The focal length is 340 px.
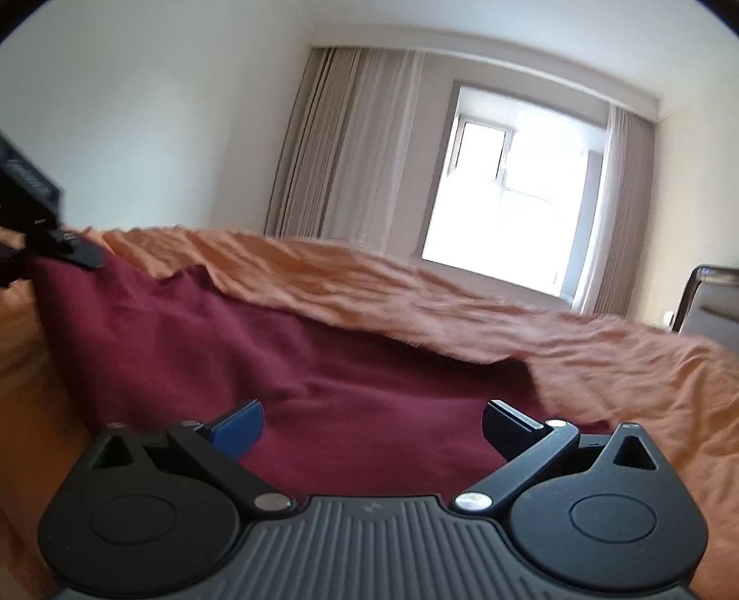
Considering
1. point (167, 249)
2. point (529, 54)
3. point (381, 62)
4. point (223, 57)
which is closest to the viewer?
point (167, 249)

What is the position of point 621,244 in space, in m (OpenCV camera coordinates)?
(2.010, -0.606, 2.205)

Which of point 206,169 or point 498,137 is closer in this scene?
point 206,169

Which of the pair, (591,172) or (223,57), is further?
(591,172)

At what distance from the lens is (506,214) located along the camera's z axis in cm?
280.3

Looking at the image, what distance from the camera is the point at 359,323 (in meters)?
0.423

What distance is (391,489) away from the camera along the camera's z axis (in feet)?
0.507

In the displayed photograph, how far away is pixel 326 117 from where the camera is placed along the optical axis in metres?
2.658

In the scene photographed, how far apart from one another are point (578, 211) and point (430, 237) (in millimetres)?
1421

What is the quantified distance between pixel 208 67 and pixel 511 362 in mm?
2394

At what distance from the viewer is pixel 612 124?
2.024m

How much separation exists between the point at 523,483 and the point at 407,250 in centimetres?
283.5

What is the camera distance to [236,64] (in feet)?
5.807

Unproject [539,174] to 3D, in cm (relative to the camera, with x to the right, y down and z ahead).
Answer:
(153.2, -132.9, 269.9)

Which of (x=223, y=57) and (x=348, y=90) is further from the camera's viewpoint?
(x=348, y=90)

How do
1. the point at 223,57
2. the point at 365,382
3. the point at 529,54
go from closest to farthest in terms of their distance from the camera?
the point at 365,382 < the point at 223,57 < the point at 529,54

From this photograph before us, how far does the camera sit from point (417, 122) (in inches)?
101.19

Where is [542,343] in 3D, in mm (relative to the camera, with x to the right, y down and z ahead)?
(293, 42, 544)

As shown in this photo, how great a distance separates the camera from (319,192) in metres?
2.813

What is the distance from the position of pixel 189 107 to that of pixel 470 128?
238.9 centimetres

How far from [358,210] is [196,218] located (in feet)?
4.318

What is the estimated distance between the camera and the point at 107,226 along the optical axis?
4.532 ft

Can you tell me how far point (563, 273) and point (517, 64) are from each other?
188.4cm
